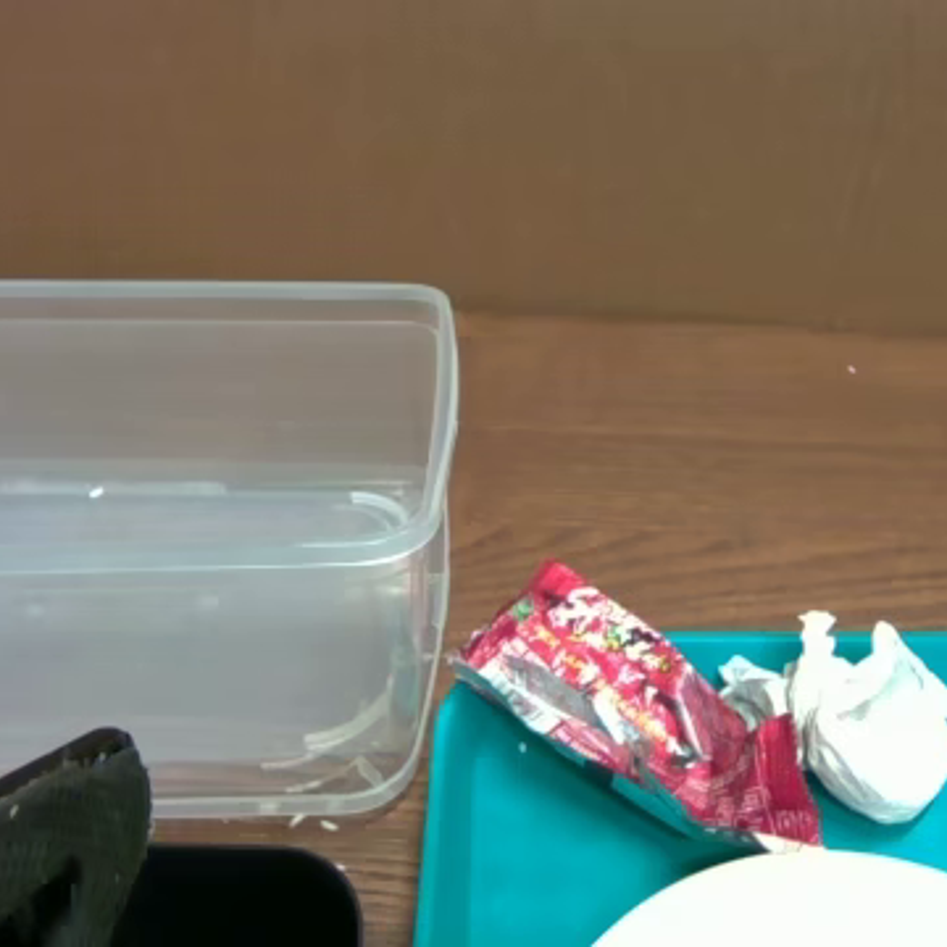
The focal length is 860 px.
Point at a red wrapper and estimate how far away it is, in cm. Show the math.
Location: (593, 679)
Opposite edges: (499, 614), (819, 831)
Span in the image = √((819 - 499)² + (831 - 614)²) = 387 px
Physical span ≈ 12.5 cm
Distance = focal length × physical span / span in the image = 860 × 12.5 / 387 = 27.8 cm
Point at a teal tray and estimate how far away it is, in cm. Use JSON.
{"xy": [545, 856], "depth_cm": 26.2}
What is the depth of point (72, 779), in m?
0.081
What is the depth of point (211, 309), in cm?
36.3
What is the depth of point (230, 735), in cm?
26.5
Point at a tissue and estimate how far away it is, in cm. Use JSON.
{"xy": [874, 708], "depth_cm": 28.1}
